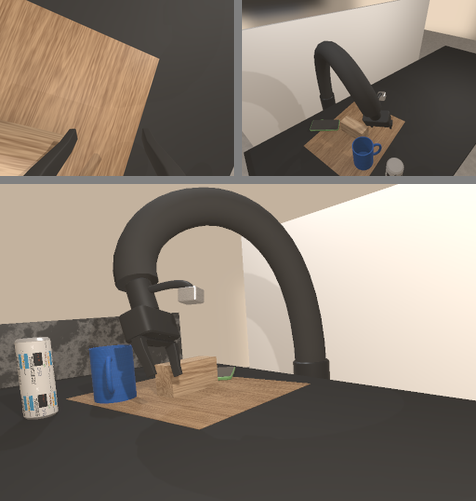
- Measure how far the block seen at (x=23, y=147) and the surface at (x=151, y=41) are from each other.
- 24.0 centimeters
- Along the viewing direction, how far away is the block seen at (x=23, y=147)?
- 10.8 centimeters
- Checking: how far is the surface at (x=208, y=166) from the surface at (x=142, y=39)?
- 29.5 centimeters
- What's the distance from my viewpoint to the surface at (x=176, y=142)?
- 19.6 centimeters
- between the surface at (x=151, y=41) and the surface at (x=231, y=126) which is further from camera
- The surface at (x=231, y=126)
